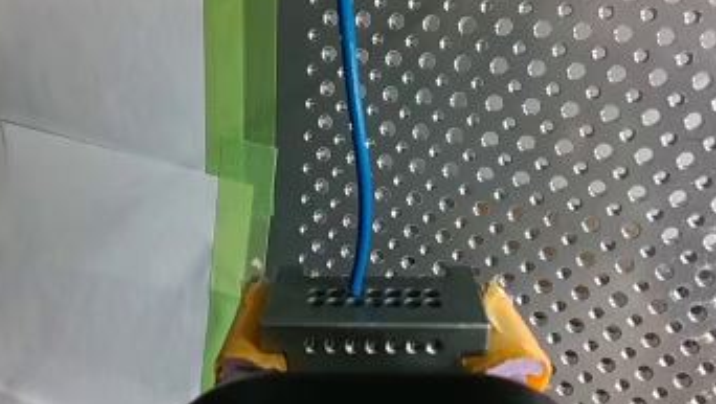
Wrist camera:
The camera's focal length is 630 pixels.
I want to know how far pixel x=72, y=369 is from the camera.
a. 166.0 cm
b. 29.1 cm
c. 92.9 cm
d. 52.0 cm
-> d
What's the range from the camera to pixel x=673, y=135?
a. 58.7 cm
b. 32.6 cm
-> b
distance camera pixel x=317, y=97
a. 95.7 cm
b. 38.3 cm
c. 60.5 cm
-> b
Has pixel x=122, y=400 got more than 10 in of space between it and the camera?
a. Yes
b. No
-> a
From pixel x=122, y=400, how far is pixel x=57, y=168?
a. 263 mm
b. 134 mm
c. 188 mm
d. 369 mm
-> c
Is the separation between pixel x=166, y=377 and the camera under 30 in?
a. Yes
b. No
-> a
